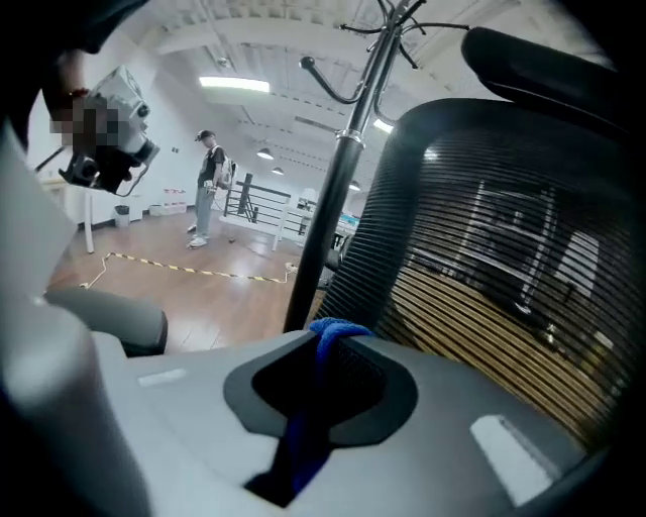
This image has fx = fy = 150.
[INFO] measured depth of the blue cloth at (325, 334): 0.3 ft
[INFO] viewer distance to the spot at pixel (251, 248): 7.3 ft
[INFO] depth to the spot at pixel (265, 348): 0.2 ft
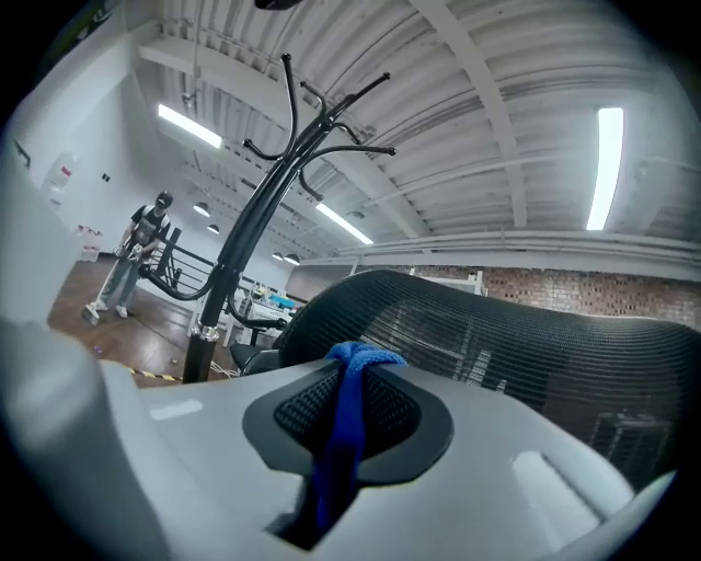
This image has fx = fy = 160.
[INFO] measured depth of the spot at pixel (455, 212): 7.4 ft
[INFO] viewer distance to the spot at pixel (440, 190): 6.6 ft
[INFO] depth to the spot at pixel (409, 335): 0.3 ft
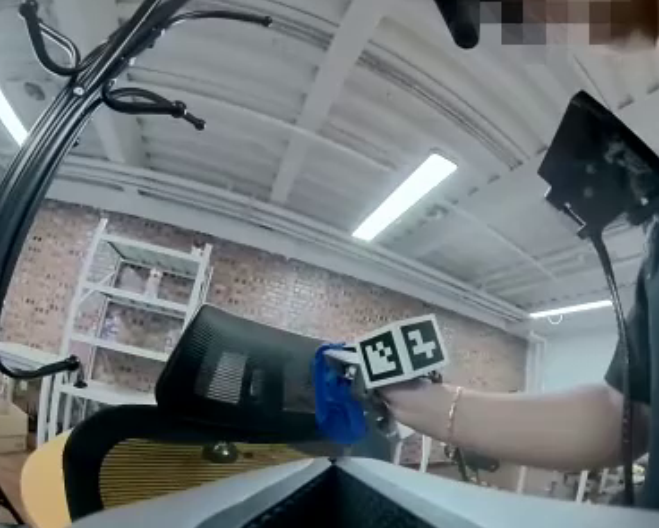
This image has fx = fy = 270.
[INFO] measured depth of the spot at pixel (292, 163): 7.6 ft
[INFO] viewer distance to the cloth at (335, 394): 1.3 ft
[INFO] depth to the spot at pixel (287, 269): 10.3 ft
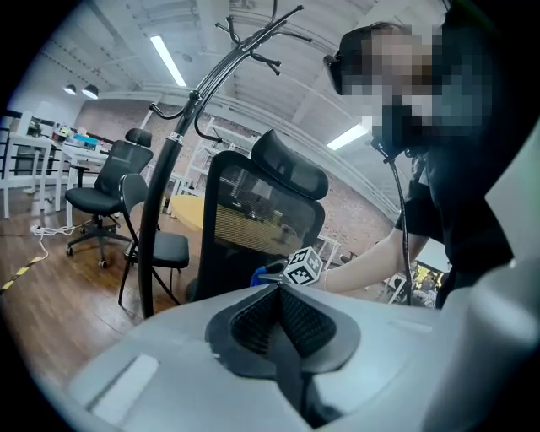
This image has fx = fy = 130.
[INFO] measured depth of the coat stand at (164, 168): 0.8 ft
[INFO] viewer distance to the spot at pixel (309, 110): 6.6 ft
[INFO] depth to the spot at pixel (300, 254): 1.1 ft
